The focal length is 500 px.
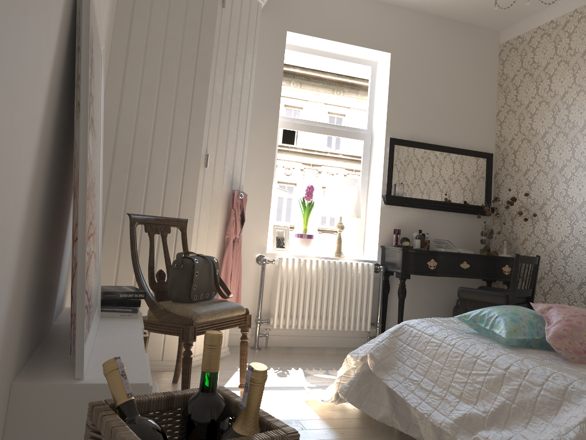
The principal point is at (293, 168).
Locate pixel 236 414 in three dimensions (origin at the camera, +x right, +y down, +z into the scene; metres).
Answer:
(-0.11, 0.47, 0.97)

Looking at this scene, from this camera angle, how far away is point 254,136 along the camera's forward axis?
3937 mm

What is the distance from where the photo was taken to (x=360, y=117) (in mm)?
4556

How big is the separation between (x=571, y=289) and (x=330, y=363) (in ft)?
6.03

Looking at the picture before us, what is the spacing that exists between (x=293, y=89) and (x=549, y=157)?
2150 mm

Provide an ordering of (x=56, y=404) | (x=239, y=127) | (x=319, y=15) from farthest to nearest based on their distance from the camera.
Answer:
(x=319, y=15) > (x=239, y=127) > (x=56, y=404)

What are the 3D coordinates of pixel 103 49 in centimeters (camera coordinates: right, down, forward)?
(-82, -52, 220)

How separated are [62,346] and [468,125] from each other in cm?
389

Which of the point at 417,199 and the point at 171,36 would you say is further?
the point at 417,199

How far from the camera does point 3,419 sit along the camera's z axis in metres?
1.20

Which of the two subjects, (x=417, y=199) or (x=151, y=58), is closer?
(x=151, y=58)

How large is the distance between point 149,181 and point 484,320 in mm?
1982

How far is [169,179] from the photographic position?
3.07 metres

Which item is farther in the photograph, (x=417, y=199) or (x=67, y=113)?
(x=417, y=199)

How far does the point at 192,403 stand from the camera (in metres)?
0.95

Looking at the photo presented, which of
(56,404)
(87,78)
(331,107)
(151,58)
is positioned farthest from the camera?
(331,107)

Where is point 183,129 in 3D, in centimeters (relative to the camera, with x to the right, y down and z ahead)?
(-68, -25, 313)

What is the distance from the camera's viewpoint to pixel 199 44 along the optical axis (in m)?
3.21

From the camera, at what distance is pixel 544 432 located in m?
1.48

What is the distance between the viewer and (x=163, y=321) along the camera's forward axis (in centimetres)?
232

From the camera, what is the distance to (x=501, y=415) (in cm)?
167

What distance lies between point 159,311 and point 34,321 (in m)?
0.91

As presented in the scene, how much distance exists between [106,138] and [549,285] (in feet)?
11.0
